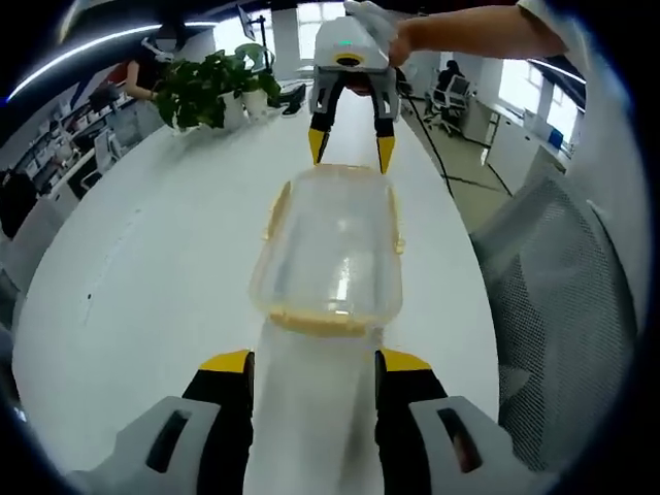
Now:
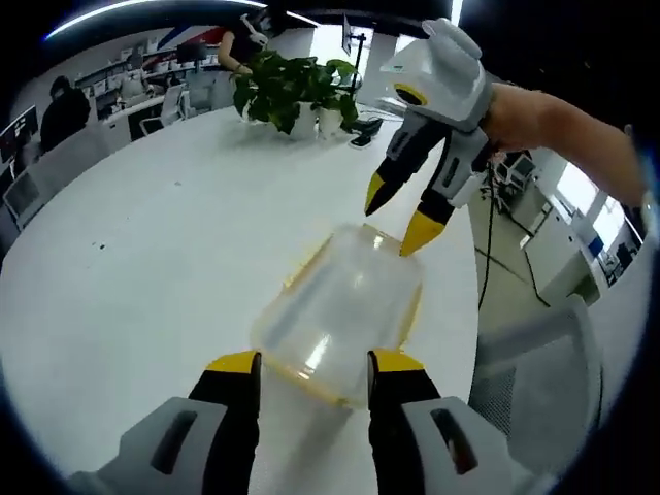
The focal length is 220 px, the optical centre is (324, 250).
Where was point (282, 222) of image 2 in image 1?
[244, 199]
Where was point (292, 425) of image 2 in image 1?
[330, 377]
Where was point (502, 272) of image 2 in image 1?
[473, 188]
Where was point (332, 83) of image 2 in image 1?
[246, 67]
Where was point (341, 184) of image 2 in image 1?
[287, 149]
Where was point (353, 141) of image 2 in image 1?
[284, 112]
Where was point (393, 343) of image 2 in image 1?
[391, 262]
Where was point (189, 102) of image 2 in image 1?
[118, 144]
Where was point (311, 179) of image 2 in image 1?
[258, 156]
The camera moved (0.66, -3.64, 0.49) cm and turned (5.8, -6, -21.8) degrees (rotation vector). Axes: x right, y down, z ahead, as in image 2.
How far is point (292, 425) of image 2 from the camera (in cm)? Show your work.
Match in image 1: (330, 377)
Lens distortion: too large to triangulate
Depth by eye ≈ 15.1 cm
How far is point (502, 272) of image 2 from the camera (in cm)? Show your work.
Match in image 1: (473, 188)
Lens distortion: too large to triangulate
Depth by eye ≈ 142.9 cm
